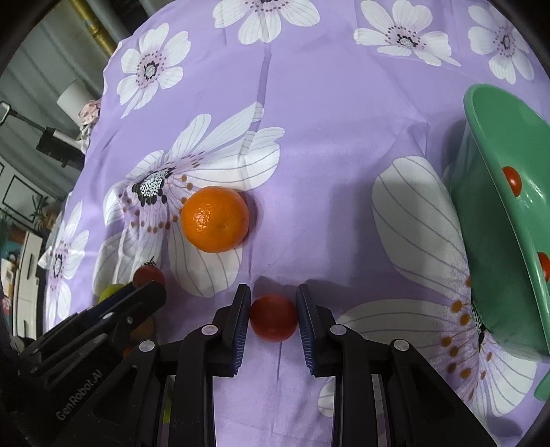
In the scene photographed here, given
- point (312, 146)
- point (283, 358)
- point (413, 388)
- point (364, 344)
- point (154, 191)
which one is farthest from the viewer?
point (154, 191)

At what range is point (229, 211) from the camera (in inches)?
4.92

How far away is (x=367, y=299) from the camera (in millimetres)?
108

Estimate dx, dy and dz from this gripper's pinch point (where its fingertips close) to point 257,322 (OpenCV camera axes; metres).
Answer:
(-0.010, 0.010, -0.023)

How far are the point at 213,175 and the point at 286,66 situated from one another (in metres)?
0.230

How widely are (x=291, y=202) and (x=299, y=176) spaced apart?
1.8 cm

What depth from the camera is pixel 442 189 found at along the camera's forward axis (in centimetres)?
9.2

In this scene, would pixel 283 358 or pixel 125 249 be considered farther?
pixel 125 249

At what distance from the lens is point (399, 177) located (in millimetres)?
106

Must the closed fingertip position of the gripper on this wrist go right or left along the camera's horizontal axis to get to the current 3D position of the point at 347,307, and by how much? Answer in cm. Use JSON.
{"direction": "right", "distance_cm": 4.1}

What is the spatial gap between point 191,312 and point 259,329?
0.210 feet

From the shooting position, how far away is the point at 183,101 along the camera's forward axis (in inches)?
10.99

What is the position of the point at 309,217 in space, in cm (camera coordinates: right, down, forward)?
(2.3, -1.2, 13.5)

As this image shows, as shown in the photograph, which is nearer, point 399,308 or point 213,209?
point 399,308

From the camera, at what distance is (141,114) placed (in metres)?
0.319

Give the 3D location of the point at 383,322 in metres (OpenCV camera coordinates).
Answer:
(0.060, 0.047, 0.099)

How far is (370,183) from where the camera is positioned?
0.117 meters

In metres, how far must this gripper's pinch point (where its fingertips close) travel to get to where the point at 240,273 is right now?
0.030

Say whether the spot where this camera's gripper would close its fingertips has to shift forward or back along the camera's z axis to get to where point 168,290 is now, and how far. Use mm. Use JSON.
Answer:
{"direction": "forward", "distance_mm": 24}

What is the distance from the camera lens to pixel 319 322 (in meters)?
0.083

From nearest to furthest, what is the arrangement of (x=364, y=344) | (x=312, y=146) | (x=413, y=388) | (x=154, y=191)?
(x=413, y=388), (x=364, y=344), (x=312, y=146), (x=154, y=191)

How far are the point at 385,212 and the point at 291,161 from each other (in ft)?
0.226

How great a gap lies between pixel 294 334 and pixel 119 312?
4.07 inches

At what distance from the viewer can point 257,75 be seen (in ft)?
0.800

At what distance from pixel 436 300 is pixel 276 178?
12.3cm

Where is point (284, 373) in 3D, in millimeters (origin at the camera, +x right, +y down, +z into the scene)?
(6, 82, 108)

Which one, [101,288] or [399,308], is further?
[101,288]
